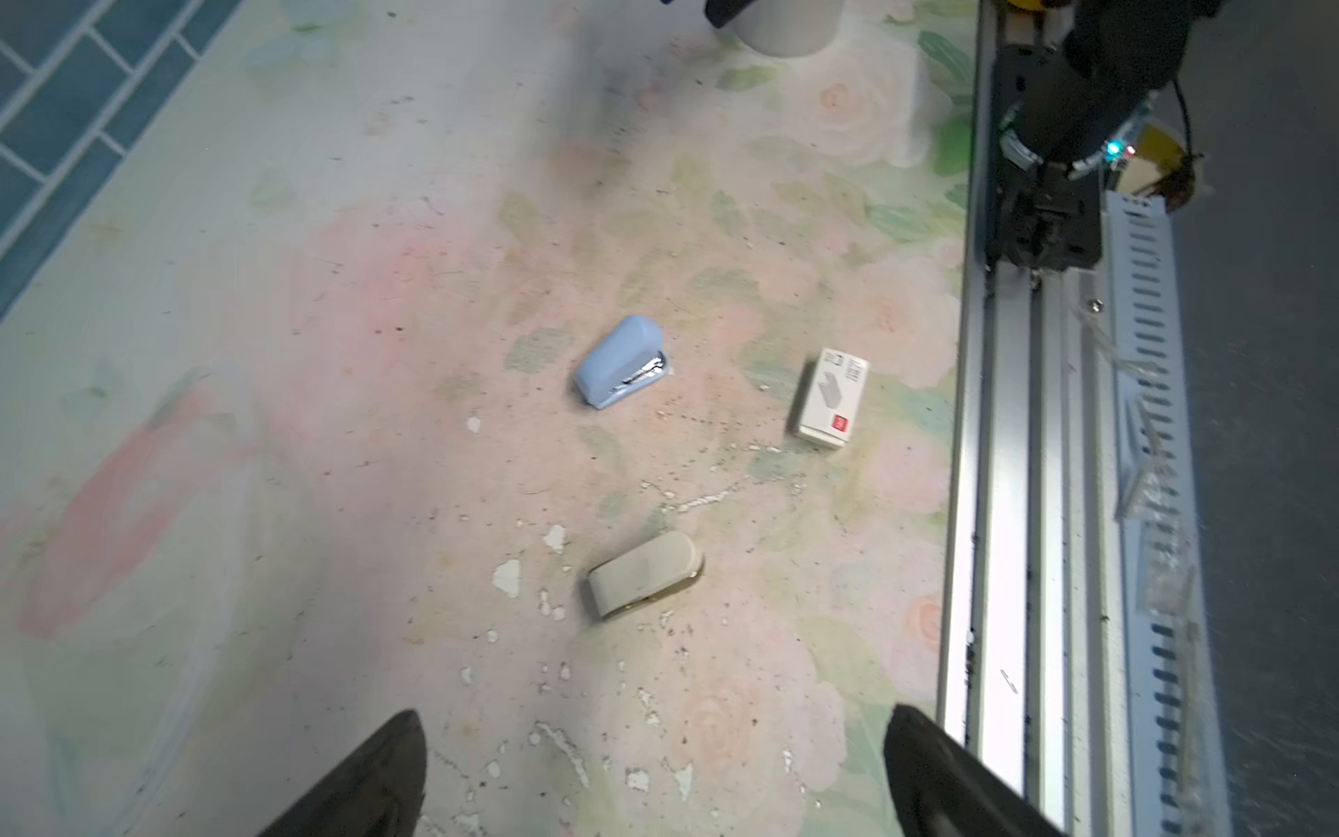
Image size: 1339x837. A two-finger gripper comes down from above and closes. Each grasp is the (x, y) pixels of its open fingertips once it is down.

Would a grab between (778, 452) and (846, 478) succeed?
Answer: No

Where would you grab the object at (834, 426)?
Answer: [[788, 390], [867, 418]]

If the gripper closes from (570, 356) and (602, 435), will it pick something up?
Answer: Yes

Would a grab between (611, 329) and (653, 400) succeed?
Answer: Yes

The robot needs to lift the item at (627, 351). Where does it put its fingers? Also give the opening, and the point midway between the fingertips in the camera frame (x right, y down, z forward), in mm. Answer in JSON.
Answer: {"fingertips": [[568, 395], [675, 347]], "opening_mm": 76, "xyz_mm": [-19, -51, 306]}

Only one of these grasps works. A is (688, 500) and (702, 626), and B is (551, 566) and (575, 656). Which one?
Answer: A

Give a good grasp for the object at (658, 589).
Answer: [[633, 532], [661, 620]]

